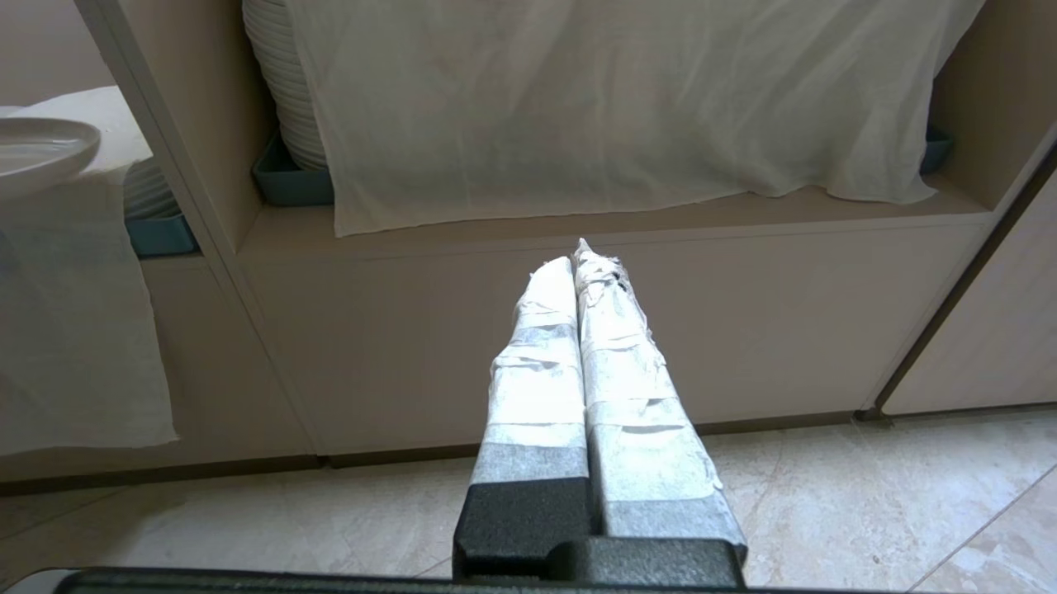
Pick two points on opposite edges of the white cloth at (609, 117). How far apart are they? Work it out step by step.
Physical span ≈ 63.8 cm
Opposite edges: (317, 117), (926, 117)
Apparent span = 926 - 317 = 609 px
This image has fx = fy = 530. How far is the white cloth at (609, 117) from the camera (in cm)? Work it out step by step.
Depth = focal length · physical span / apparent span = 530 · 63.8 / 609 = 55.5 cm
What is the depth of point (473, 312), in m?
0.609
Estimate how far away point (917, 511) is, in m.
0.737
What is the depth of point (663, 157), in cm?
57.8
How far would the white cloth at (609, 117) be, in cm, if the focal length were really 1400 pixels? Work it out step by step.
Depth = focal length · physical span / apparent span = 1400 · 63.8 / 609 = 146.7 cm
